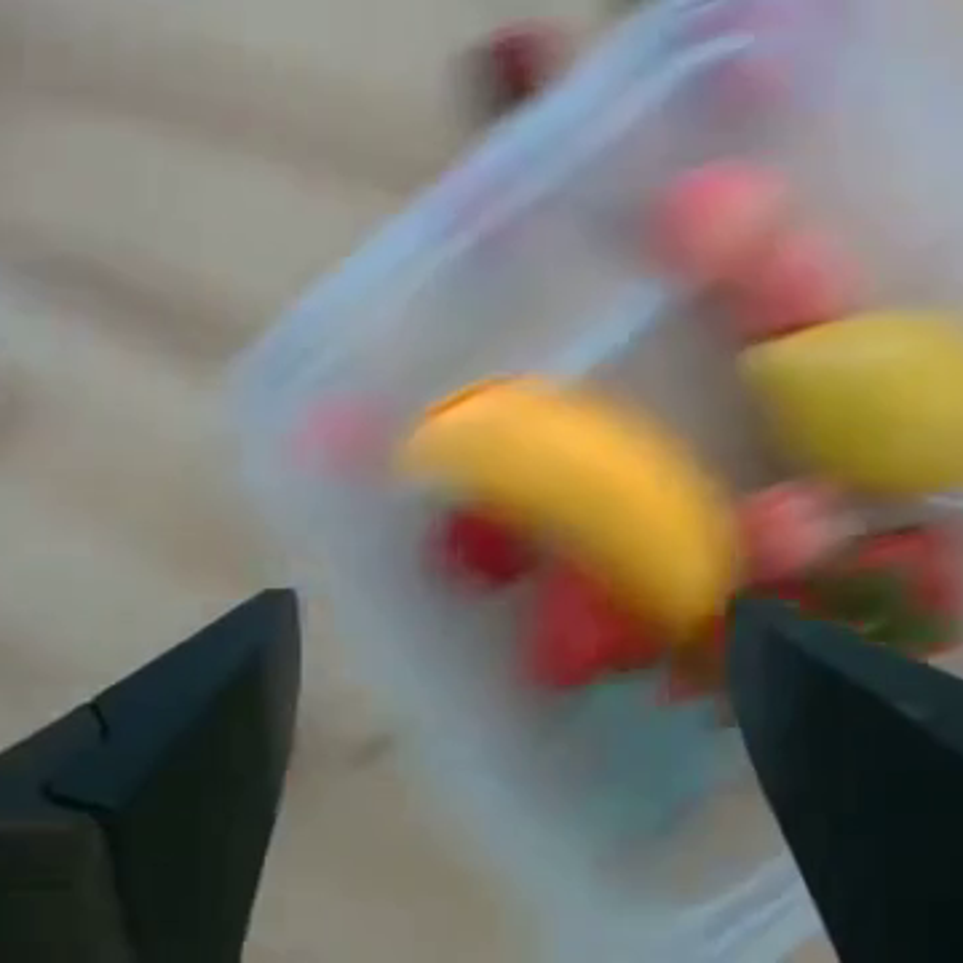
**right or left: where does the strawberry at (485, 552) have to go to get to the lemon?**
Right

**The lemon is the goal: which vertical direction on screen gets the strawberry at (485, 552) there?**
Up

